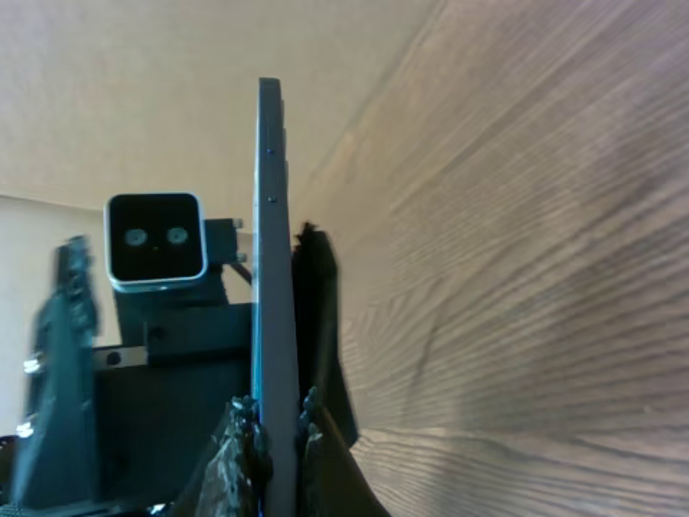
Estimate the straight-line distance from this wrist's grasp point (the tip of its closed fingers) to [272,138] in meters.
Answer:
0.076

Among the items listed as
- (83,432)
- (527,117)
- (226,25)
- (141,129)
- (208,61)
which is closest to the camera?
(83,432)

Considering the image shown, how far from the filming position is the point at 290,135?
2.027ft

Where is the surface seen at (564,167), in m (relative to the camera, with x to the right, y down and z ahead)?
(0.126, -0.053, 0.283)

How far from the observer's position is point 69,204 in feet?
2.670

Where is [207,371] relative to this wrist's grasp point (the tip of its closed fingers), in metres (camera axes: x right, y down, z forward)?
(-0.038, 0.005, 0.065)

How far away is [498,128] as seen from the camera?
0.335 m

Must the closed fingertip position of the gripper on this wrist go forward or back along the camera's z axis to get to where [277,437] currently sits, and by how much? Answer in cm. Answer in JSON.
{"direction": "back", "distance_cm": 1.7}

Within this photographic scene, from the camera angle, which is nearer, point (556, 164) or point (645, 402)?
point (645, 402)

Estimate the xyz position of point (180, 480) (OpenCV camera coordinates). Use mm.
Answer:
(-51, 69, 139)

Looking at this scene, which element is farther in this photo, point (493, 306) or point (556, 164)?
point (493, 306)

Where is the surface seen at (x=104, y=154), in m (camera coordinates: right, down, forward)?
(-0.361, -0.156, 0.661)

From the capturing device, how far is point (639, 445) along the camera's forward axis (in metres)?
0.231

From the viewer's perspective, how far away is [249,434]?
74 mm

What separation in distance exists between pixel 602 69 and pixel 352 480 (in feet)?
0.911

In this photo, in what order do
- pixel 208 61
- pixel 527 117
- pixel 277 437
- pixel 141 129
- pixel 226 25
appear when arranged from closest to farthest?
pixel 277 437, pixel 527 117, pixel 226 25, pixel 208 61, pixel 141 129

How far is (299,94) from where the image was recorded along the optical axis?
0.543 meters

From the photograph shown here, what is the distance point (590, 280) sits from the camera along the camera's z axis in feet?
0.855

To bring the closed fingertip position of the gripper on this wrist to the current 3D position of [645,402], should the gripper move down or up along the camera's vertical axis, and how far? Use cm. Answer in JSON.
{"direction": "down", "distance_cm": 3.2}

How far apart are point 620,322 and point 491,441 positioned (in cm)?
12.0

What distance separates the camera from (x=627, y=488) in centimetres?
23.4

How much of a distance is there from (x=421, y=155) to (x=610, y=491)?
0.923ft

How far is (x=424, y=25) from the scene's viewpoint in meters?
0.439

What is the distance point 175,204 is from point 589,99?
230 mm

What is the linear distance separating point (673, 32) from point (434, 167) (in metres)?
0.189

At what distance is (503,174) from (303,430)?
28.7cm

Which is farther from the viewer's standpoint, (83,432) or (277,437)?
(83,432)
